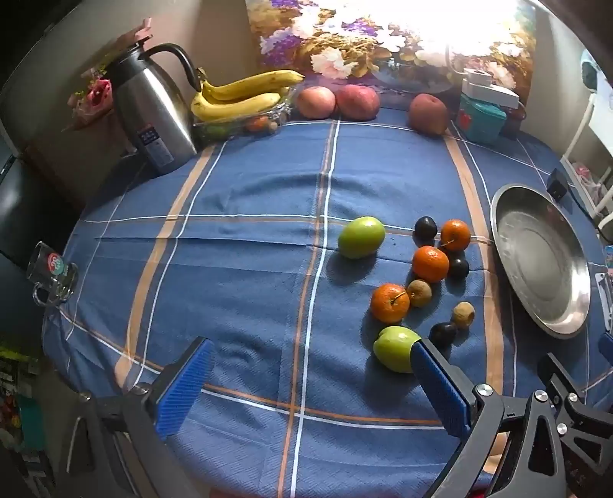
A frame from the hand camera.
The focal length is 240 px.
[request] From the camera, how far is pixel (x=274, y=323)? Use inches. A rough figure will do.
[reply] 9 in
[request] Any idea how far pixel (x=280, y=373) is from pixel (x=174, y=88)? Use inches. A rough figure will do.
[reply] 19 in
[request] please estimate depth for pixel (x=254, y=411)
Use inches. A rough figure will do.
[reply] 8 in
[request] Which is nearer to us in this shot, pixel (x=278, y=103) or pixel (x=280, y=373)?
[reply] pixel (x=280, y=373)
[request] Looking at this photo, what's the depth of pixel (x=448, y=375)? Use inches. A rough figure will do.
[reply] 3 in
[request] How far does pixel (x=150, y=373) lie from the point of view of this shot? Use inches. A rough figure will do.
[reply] 8 in
